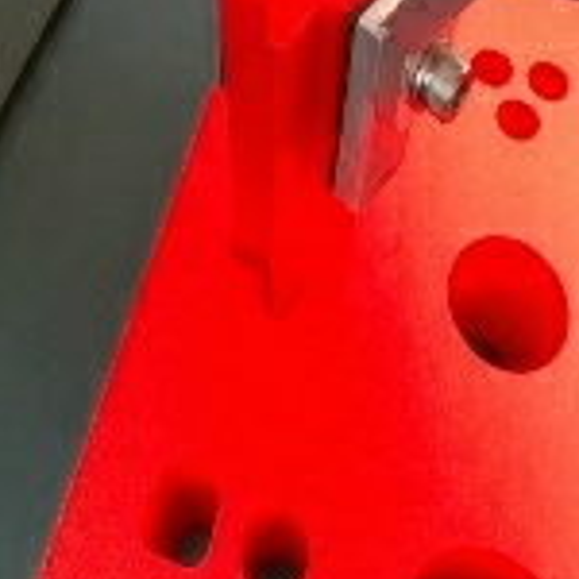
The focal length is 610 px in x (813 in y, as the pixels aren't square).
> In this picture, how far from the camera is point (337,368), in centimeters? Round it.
Somewhere near 18cm.
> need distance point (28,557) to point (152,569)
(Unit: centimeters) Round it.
Estimated: 7cm.
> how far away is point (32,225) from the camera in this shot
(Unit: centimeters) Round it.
Approximately 25cm.
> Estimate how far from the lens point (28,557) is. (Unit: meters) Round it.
0.20m or so.
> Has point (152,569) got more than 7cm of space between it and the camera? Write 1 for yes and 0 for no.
1
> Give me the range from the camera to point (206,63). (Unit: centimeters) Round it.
I'd say 29cm.
